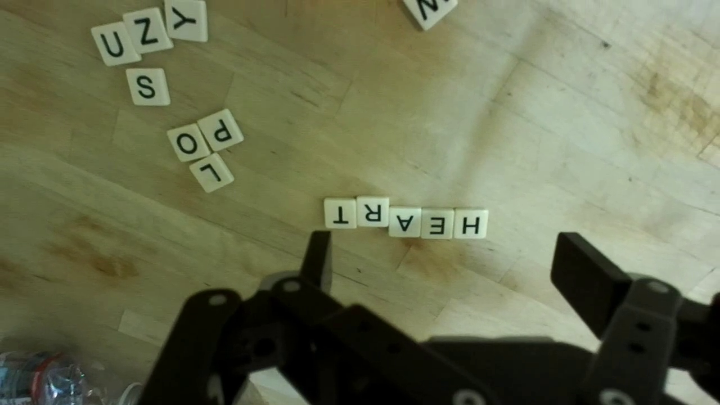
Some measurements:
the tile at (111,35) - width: 18 millimeters.
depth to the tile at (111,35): 204 millimeters.
